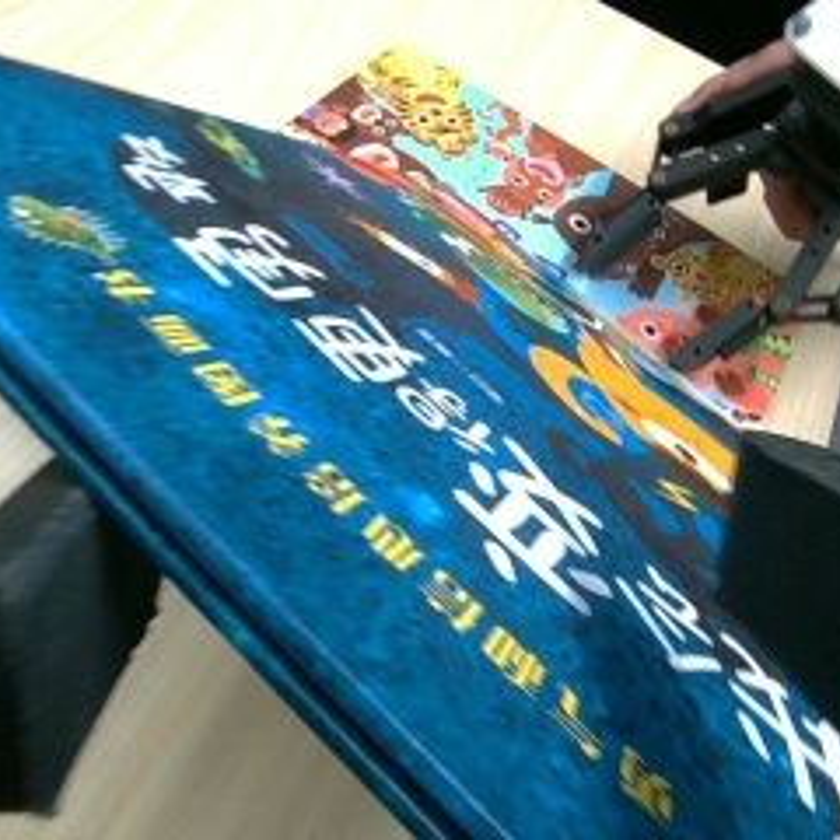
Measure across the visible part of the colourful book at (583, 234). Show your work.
Physical size ≈ 25.6 cm
Edge pixels: (349, 78), (786, 369)
Apparent size = √((786 - 349)² + (369 - 78)²) = 525 px
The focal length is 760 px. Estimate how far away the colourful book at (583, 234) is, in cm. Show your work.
Depth = focal length × physical size / apparent size = 760 × 25.6 / 525 = 37.1 cm
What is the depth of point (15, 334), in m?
0.08
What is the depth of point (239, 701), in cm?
26.0
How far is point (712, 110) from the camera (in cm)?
31.4
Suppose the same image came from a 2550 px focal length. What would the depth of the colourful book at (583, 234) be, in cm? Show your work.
Depth = focal length × physical size / apparent size = 2550 × 25.6 / 525 = 124.3 cm
